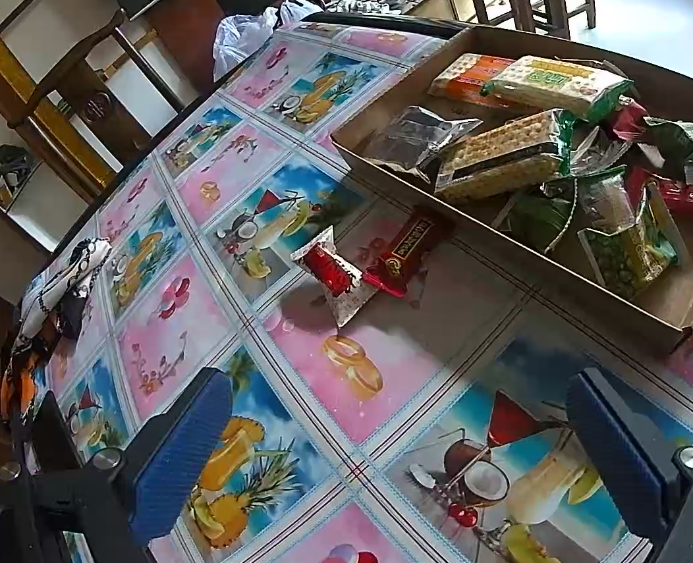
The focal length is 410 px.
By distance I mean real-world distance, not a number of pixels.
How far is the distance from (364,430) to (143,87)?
166.6cm

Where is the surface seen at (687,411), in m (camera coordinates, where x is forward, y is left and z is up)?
(0.150, -0.176, -0.075)

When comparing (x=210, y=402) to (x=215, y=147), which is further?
(x=215, y=147)

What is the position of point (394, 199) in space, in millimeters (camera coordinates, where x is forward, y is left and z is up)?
(315, -37, 65)

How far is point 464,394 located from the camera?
217 mm

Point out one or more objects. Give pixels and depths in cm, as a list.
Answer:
- colourful fruit-print cloth [297, 383]: 26.7 cm

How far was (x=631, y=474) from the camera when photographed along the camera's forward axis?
6.4cm

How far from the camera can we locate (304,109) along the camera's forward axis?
0.455 metres

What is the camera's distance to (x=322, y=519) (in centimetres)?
21.2

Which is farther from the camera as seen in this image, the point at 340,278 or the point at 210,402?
the point at 340,278

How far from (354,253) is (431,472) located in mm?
167

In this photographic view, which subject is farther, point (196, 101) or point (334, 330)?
point (196, 101)

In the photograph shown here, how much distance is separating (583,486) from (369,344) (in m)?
0.156

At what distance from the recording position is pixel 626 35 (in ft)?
4.263

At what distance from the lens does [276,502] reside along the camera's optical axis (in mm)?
230

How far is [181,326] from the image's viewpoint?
348 millimetres

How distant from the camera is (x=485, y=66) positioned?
31.8 cm

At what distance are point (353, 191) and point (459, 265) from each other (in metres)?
0.124
